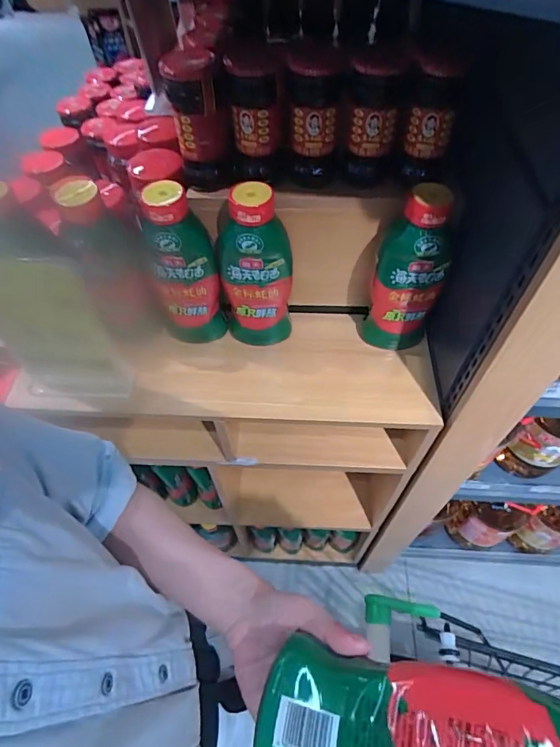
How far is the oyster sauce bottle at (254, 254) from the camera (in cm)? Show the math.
Edge pixels: (245, 182), (267, 345)
Actual size ~ 22.4 cm
Size in pixels = sqrt((267 - 245)**2 + (345 - 182)**2) = 164 px
Focal length ~ 420 px
Depth = focal length * actual size / size in pixels = 420 * 22.4 / 164 = 57.4 cm
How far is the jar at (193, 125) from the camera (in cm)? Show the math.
Edge pixels: (184, 47), (219, 188)
Actual size ~ 17.0 cm
Size in pixels = sqrt((219 - 184)**2 + (188 - 47)**2) = 145 px
Depth = focal length * actual size / size in pixels = 420 * 17.0 / 145 = 49.2 cm
